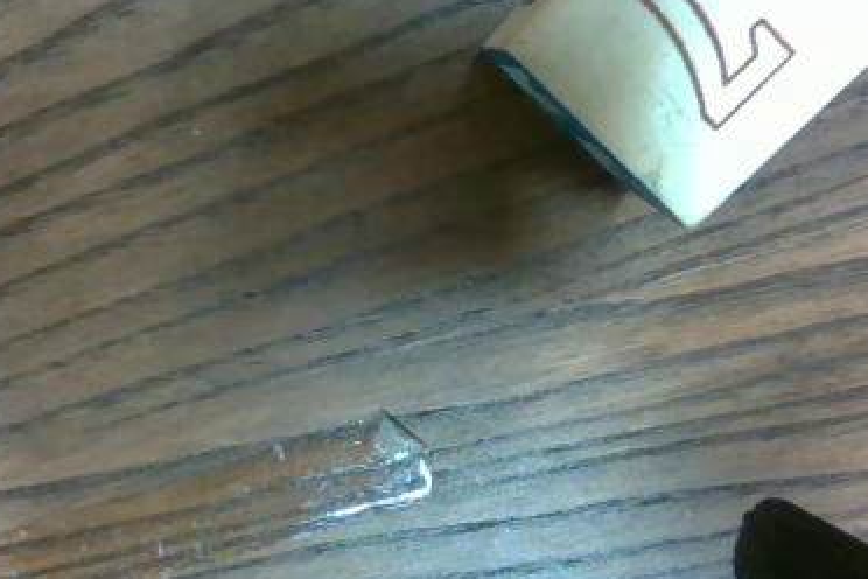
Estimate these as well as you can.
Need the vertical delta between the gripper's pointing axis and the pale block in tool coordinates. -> 61 mm up
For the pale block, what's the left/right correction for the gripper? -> 34 mm right
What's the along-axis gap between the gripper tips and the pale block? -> About 9 mm
